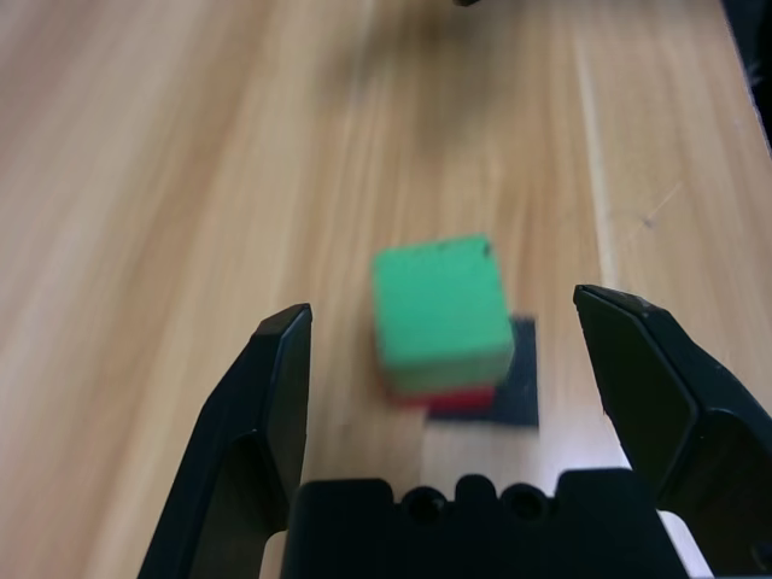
**How wide is the green block, so I know how far to open the claw? Give it in mm. Roughly is fine. Digits only.**
42

**How much distance separates the camera from the green block? Give it in mm. Roughly is fine. Digits only.**
148

